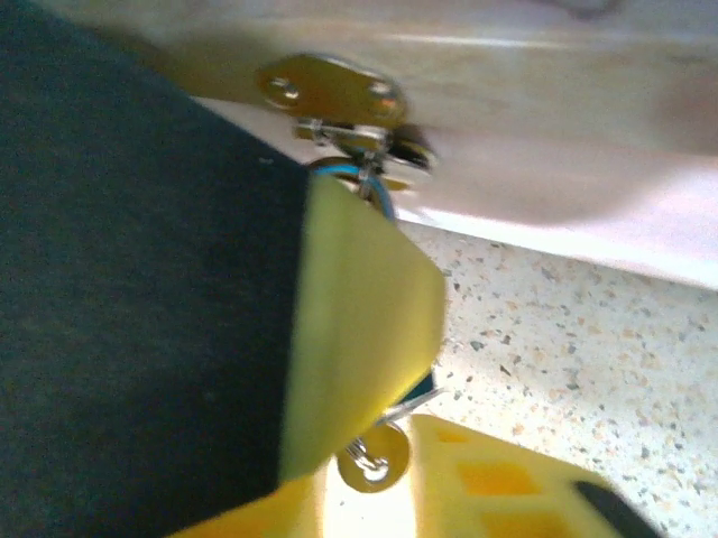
Operator: What is the true 3D distance from the padlock at (384,146) to the key at (371,469)?
Robot: 2.4 inches
Operator: Please tell me whether the point at (591,302) or the key at (371,469) is farther from the camera.
Robot: The point at (591,302)
Operator: Could you estimate how far the point at (636,503) is from the camera?
Robot: 5.1 inches
Operator: Tell me how far into the scene the point at (421,370) sits, measured from the camera.
Robot: 2.7 inches
Operator: Judging from the image, how far is the point at (432,334) from the point at (583,391)?
Robot: 3.6 inches
